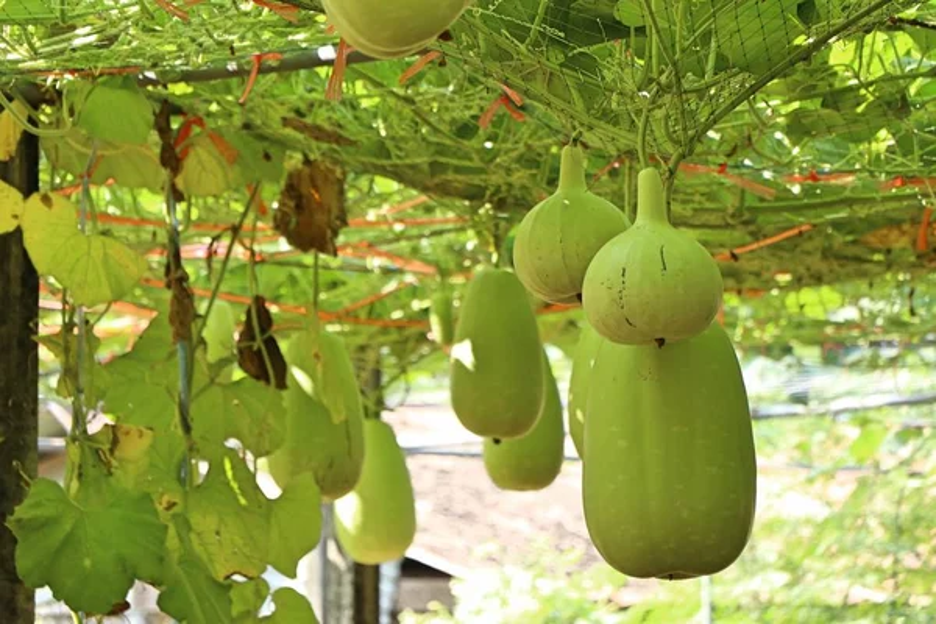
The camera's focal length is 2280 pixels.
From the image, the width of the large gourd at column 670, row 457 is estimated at 19 centimeters.
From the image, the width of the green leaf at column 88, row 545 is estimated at 21 centimeters.
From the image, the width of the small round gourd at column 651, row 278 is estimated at 14 centimeters.
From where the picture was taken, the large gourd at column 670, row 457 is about 250 centimeters away.
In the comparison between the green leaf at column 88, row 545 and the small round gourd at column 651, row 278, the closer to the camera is the small round gourd.
